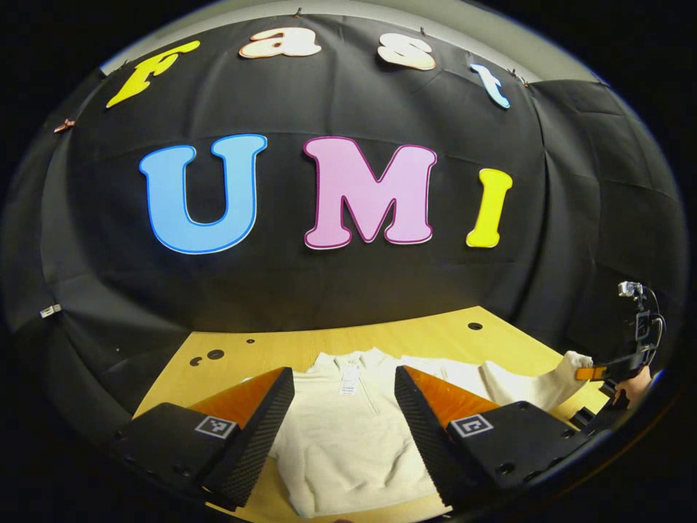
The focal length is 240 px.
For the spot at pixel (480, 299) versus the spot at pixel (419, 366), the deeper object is the spot at pixel (480, 299).
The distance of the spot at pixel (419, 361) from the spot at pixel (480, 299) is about eighteen inches.
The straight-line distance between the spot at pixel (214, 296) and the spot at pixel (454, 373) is twenty-six inches.
